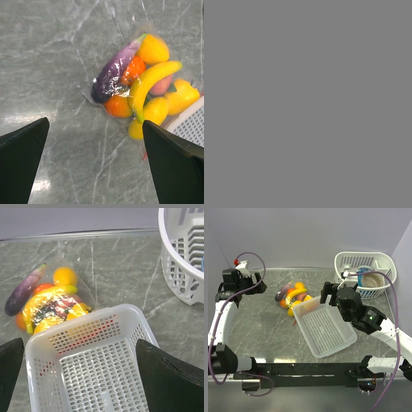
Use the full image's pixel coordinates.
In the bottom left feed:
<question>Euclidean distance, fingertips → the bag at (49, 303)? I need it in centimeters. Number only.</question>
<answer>35.9</answer>
